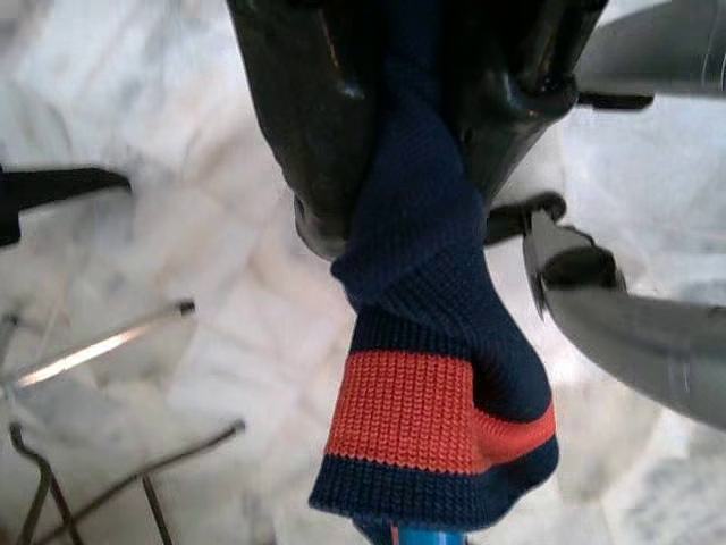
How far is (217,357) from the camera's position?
95.8cm

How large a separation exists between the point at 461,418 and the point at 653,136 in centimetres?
87.9

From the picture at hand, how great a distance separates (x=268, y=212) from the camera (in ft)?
2.87

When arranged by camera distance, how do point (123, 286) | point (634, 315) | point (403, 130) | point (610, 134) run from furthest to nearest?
point (123, 286) → point (610, 134) → point (634, 315) → point (403, 130)

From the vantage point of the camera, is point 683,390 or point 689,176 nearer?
point 683,390

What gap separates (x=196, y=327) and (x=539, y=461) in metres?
0.95

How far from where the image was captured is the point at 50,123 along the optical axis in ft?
2.82

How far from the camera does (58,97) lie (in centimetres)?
84.5

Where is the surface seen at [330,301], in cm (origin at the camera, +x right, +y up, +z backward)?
(-7.0, -4.8, -92.9)

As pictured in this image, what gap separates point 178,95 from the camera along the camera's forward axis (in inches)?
32.36

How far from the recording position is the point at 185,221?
889 millimetres

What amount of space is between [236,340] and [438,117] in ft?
3.08

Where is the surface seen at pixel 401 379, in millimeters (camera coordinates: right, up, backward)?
(5, -14, -62)

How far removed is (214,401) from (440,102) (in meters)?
1.03

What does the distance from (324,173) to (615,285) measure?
41.8cm

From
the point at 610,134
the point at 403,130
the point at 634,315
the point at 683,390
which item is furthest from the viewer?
the point at 610,134

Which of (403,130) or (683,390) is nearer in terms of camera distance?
(403,130)

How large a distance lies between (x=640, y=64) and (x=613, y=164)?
471 mm

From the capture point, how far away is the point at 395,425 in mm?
61

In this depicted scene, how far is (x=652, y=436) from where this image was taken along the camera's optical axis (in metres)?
0.91

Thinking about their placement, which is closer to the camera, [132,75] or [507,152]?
[507,152]

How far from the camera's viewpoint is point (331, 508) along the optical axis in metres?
0.06

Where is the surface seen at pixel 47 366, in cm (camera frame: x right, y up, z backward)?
(-55.1, -15.3, -77.6)
